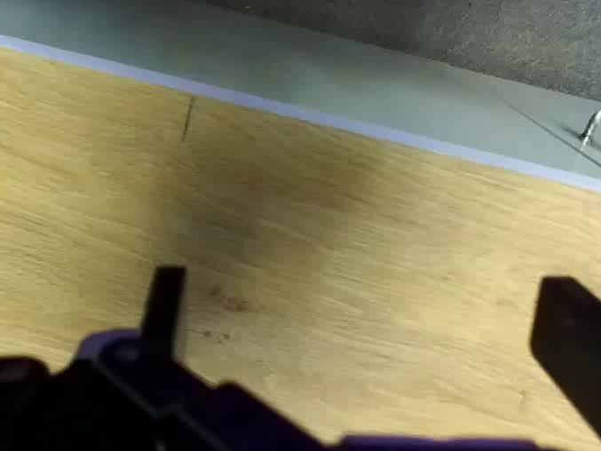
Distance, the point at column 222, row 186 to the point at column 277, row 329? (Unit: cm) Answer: 9.8 cm.
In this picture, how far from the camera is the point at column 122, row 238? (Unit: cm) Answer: 38.4 cm.
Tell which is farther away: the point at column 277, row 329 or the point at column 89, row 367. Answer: The point at column 277, row 329.
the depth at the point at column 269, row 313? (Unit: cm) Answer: 40.3 cm.
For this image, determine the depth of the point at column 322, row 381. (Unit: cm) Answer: 41.9 cm.
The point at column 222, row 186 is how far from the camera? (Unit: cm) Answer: 37.4 cm.
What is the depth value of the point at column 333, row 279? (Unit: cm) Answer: 39.5 cm.
